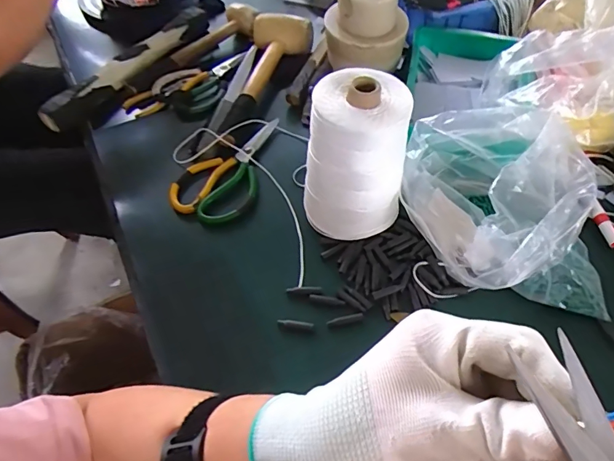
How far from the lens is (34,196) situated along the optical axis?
835mm

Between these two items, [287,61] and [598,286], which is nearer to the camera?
[598,286]

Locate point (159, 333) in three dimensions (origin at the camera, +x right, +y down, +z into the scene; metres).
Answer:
(-0.150, 0.107, 0.449)

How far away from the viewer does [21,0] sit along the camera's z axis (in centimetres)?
60.2

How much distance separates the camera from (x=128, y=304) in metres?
0.81

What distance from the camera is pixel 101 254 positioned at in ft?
4.65

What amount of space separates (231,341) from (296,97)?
373 mm

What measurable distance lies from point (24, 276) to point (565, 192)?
1.51m

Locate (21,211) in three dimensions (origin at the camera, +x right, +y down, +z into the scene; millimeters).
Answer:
(-525, -33, 848)

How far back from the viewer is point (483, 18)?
0.66 meters

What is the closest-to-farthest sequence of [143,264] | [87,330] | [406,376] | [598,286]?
[406,376], [598,286], [143,264], [87,330]

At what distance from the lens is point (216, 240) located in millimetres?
524

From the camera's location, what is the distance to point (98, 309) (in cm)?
78.7

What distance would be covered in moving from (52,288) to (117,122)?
3.141 ft

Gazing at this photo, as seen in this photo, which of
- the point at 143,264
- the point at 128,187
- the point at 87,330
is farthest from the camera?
the point at 87,330

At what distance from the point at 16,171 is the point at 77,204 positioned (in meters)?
0.11

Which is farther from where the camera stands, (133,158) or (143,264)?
(133,158)

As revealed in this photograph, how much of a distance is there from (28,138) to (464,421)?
924 mm

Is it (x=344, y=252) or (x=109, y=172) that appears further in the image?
(x=109, y=172)

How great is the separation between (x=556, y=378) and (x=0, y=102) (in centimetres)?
93.2

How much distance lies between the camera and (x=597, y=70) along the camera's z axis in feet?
1.75

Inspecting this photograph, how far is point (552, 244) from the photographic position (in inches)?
15.29

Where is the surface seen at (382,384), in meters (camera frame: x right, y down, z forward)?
(0.034, 0.069, 0.184)
